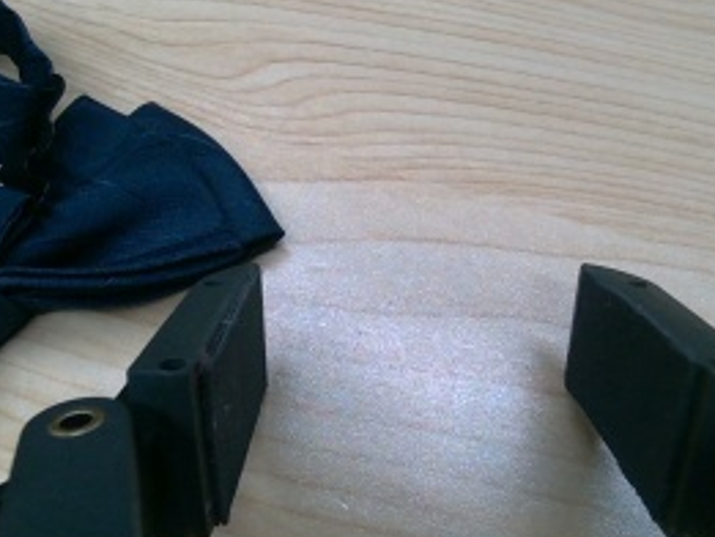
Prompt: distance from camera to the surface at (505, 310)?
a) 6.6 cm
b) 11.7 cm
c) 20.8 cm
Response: b

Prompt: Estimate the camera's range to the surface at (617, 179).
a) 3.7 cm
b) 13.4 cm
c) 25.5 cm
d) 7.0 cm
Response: b

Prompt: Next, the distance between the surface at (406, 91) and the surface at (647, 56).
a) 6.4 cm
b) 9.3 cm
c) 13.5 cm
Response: a

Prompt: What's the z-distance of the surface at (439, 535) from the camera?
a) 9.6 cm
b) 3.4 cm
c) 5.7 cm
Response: a

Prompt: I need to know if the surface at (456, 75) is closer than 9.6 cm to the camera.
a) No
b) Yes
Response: a

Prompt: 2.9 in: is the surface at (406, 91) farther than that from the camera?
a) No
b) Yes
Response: b

